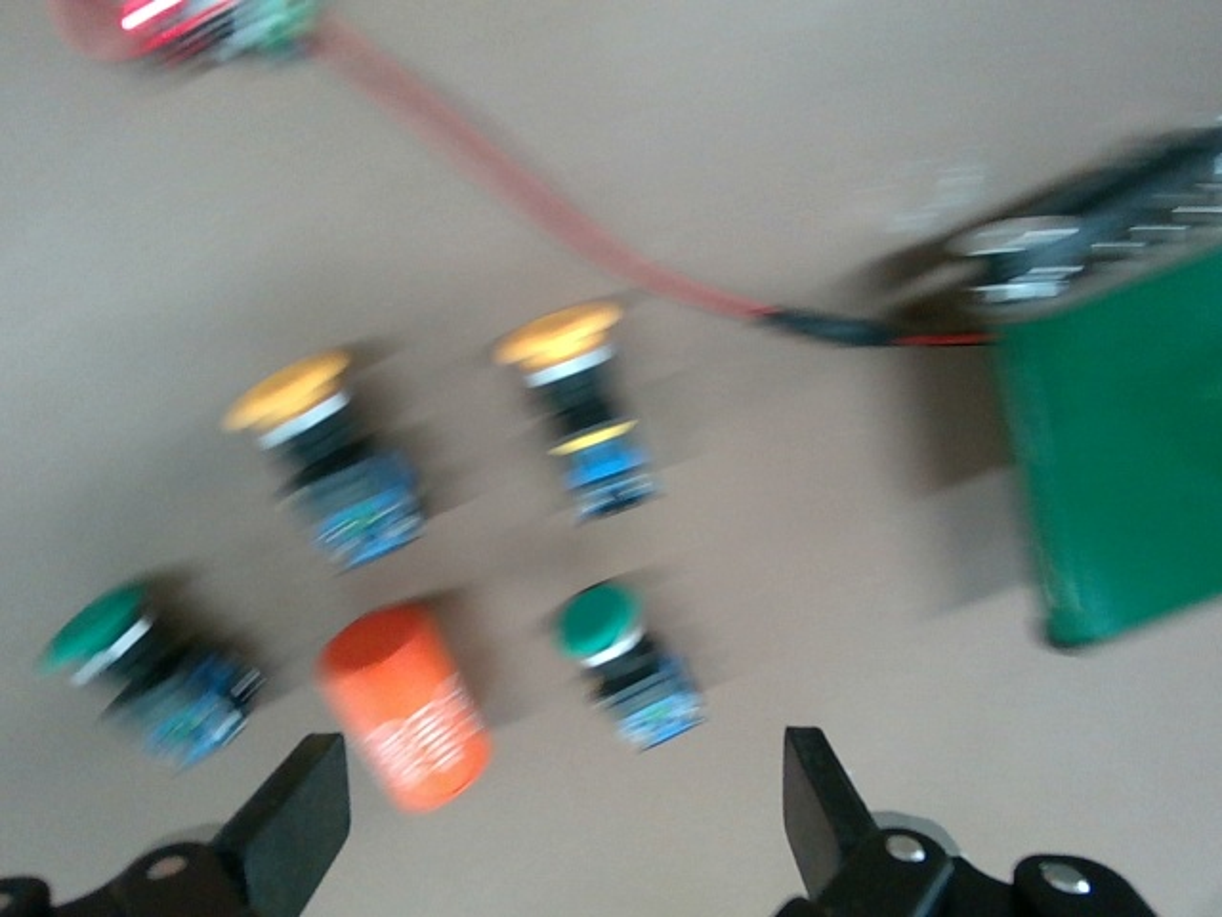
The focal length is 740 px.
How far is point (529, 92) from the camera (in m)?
0.261
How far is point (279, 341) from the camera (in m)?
0.286
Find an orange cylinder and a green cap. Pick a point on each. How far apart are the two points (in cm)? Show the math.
Orange cylinder: at (392, 686), depth ≈ 30.7 cm
Green cap: at (604, 612), depth ≈ 33.1 cm
Difference in the image plane ≈ 9.2 cm
Depth difference = 33.1 - 30.7 = 2.4 cm
Total distance = sqrt(difference in the image plane^2 + depth difference^2) = sqrt(9.2^2 + 2.4^2) = 9.5 cm
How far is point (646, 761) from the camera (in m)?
0.393
